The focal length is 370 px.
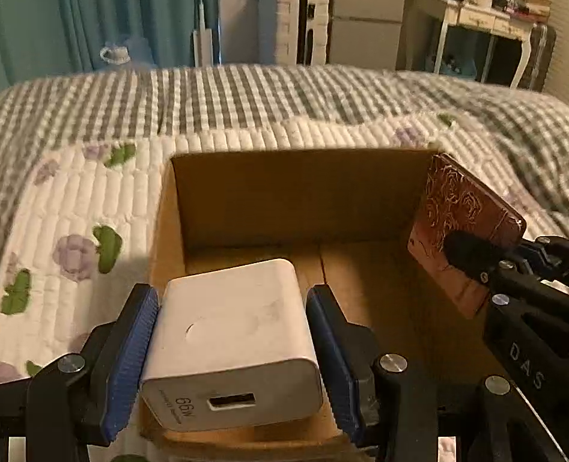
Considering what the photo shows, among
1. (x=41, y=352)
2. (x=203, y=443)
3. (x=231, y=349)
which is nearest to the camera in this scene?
(x=231, y=349)

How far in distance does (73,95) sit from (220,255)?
1.110 ft

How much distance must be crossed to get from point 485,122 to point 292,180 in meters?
0.320

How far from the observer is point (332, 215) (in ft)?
1.012

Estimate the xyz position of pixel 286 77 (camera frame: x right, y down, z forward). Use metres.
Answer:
(0.007, -0.228, 0.523)

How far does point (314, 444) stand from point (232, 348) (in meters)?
0.089

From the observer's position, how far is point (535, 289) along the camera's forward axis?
11.6 centimetres

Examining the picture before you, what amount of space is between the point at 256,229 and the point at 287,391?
0.221 metres

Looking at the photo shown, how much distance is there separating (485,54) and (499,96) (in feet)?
7.214

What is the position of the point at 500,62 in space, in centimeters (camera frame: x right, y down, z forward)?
(151.6, -107.6, 200.5)

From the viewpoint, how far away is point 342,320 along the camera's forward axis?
10.1 cm

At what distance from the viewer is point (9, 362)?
0.650ft

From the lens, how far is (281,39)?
5.223 ft

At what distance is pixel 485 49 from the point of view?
2.049m

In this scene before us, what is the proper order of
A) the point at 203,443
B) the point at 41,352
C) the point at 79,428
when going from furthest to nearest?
the point at 41,352
the point at 203,443
the point at 79,428

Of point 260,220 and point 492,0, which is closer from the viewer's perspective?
point 260,220

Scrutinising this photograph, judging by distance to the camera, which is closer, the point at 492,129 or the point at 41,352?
the point at 41,352

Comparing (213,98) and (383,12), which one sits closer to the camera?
(213,98)

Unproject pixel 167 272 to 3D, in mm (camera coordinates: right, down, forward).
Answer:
(-72, 27, 221)

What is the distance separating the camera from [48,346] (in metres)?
0.235

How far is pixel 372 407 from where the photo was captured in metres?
0.073

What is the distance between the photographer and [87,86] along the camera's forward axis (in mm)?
459

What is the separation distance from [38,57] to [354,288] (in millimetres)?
1803
